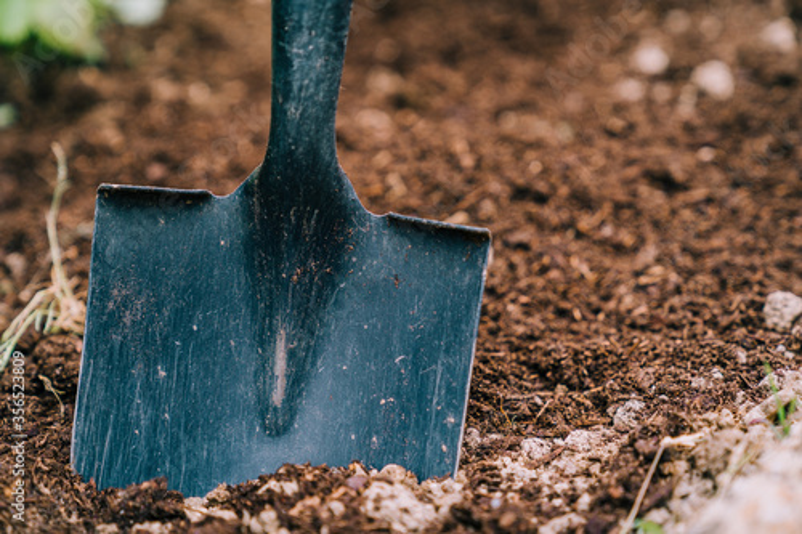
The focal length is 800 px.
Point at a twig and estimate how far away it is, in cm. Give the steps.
Location: (653, 469)
Endpoints: (621, 531), (700, 432)
Span in the image = √((700 − 621)² + (531 − 432)²) = 127 px
Real span ≈ 5.8 cm
Distance = focal length × real span ÷ span in the image = 800 × 5.8 ÷ 127 = 36.5 cm
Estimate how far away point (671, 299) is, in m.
0.483
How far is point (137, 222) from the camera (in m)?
0.408
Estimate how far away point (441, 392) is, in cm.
39.7
